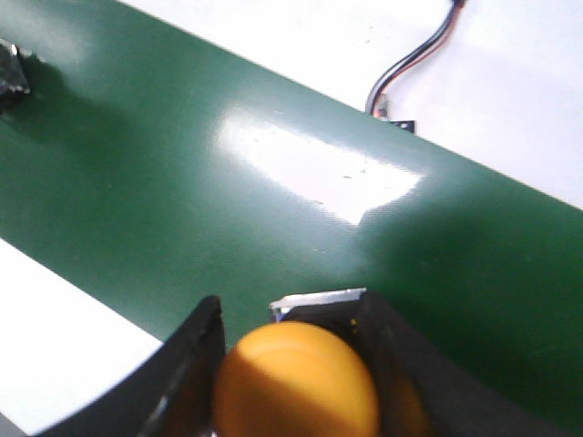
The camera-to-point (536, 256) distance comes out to 19.1 cm.
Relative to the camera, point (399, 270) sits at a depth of 20.4 cm.
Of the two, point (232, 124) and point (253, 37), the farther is point (253, 37).
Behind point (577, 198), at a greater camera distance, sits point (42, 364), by 7.1 cm.
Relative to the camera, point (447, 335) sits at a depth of 19.9 cm.
